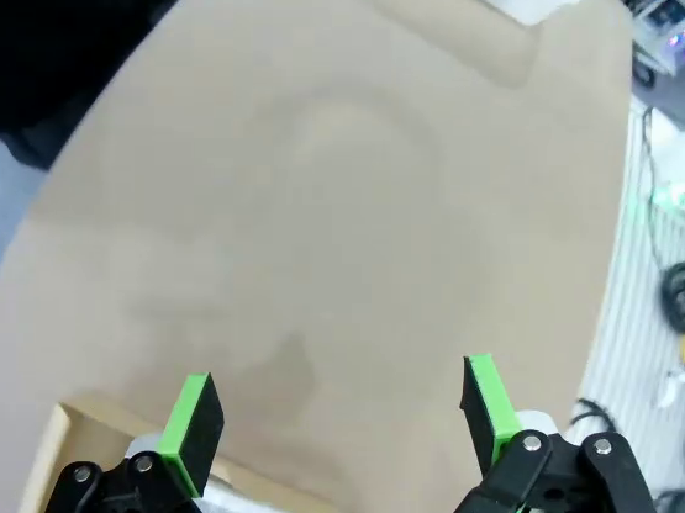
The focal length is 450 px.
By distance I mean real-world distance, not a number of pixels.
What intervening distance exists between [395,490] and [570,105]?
20.38 inches

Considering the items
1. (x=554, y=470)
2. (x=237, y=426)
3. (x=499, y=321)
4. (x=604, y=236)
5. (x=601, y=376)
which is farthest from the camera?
(x=601, y=376)

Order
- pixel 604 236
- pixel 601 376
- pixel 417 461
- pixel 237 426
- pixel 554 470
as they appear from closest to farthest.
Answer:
1. pixel 554 470
2. pixel 237 426
3. pixel 417 461
4. pixel 604 236
5. pixel 601 376

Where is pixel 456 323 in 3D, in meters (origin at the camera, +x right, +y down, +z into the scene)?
(0.111, 0.066, 0.427)

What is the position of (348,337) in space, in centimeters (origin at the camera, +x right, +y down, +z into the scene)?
(0.6, 7.3, 39.9)

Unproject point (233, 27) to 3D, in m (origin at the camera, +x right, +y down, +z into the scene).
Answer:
(-0.116, -0.245, 0.429)

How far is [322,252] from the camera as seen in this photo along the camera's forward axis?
1.338 feet

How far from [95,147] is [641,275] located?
2.755ft

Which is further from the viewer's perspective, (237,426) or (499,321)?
(499,321)

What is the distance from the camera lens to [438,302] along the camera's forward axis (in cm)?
42.6

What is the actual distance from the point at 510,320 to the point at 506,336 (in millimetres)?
17

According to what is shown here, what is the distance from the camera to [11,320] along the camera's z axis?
1.069 feet

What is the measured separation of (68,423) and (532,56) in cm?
65.0

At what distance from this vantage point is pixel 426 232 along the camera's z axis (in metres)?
0.44

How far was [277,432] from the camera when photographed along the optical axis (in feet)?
1.21

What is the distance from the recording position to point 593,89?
550 mm

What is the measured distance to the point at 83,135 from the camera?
14.61 inches

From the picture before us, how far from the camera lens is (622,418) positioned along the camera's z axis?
614 millimetres

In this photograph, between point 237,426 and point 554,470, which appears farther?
point 237,426

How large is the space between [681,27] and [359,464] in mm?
2939

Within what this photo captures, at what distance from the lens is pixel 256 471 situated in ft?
1.16

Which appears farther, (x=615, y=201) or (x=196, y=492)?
(x=615, y=201)

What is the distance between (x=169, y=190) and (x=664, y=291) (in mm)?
824
